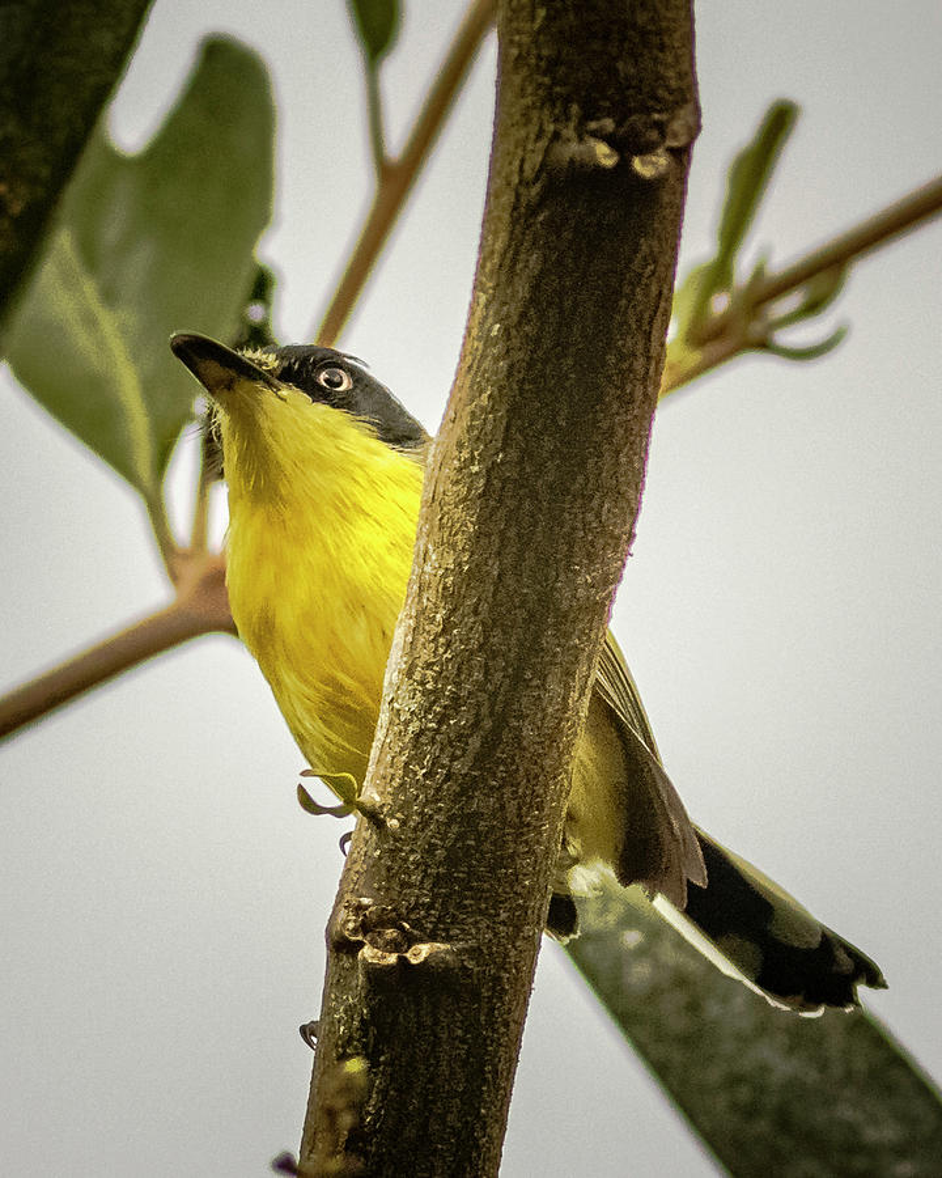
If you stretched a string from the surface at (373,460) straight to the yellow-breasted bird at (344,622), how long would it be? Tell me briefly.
Around 0.018m.
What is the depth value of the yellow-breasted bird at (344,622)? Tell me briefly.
Roughly 0.172m.
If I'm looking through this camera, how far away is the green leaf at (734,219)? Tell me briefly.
That's 0.194m.
